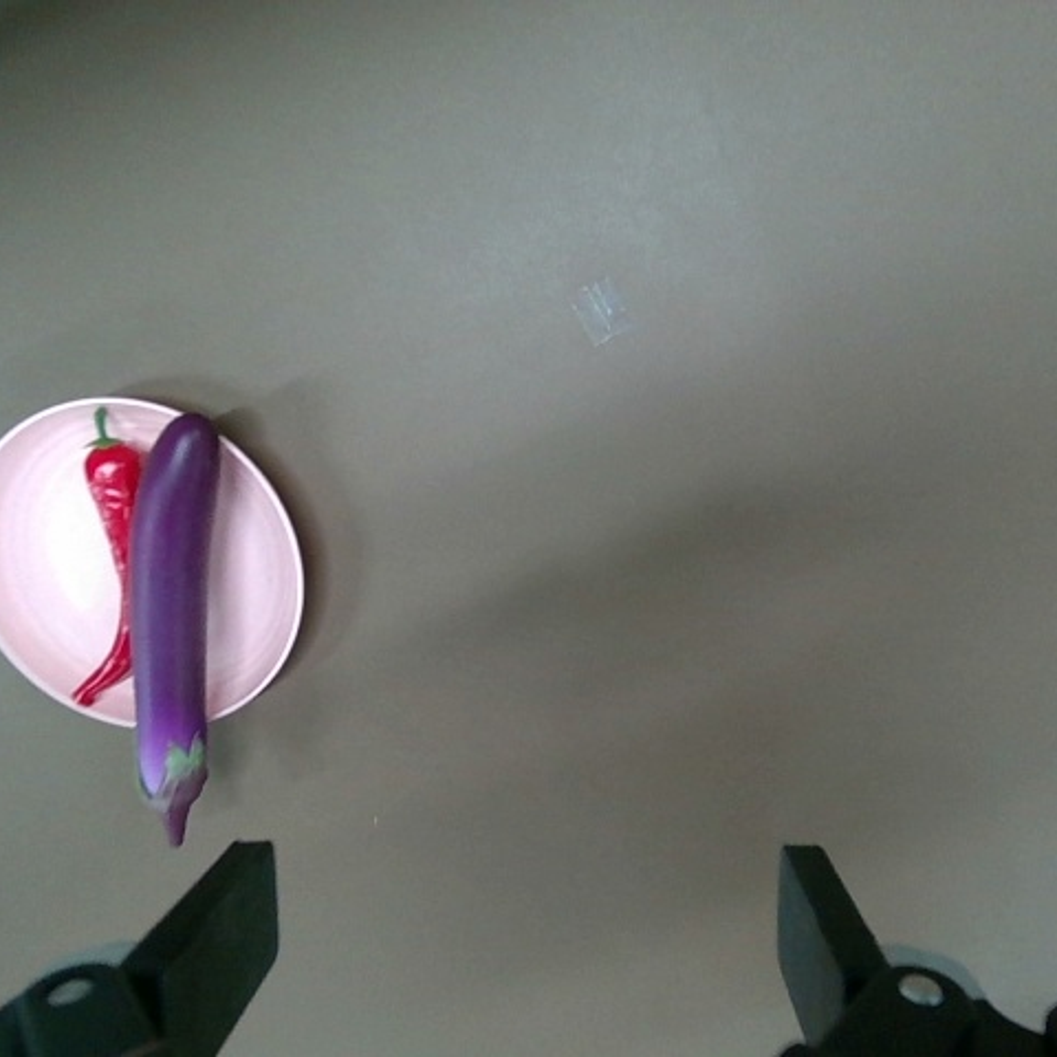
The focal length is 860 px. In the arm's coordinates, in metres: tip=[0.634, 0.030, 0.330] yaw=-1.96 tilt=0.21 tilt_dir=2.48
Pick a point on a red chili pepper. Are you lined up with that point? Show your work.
Red chili pepper: pixel (109, 496)
Going straight down, the gripper lands at: (600, 478)
Gap right in the image ≈ -0.270 m
Gap up in the image ≈ -0.001 m
Image right, in the arm's axes = (cos(yaw), sin(yaw)) = (cos(-1.96), sin(-1.96)) = (-0.379, -0.925)
Image up, in the arm's axes = (-sin(yaw), cos(yaw)) = (0.925, -0.379)
Move = gap right × image right + gap up × image up = -0.270 × (-0.379, -0.925) + (-0.001) × (0.925, -0.379) = (0.101, 0.250) m
Goal = tip + move = (0.634, 0.030) + (0.101, 0.250) = (0.735, 0.280) m
Length of the move = √(0.101² + 0.250²) = 0.270 m
Lined up (within 0.02 m)? 0.270 ≥ 0.02, so no
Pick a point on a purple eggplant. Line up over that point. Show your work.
Purple eggplant: pixel (172, 597)
Going straight down, the gripper lands at: (600, 478)
Gap right in the image ≈ -0.226 m
Gap up in the image ≈ -0.050 m
Image right, in the arm's axes = (cos(yaw), sin(yaw)) = (cos(-1.96), sin(-1.96)) = (-0.379, -0.925)
Image up, in the arm's axes = (-sin(yaw), cos(yaw)) = (0.925, -0.379)
Move = gap right × image right + gap up × image up = -0.226 × (-0.379, -0.925) + (-0.050) × (0.925, -0.379) = (0.039, 0.228) m
Goal = tip + move = (0.634, 0.030) + (0.039, 0.228) = (0.673, 0.258) m
Length of the move = √(0.039² + 0.228²) = 0.231 m
Lined up before moving (within 0.02 m)? 0.231 ≥ 0.02, so no
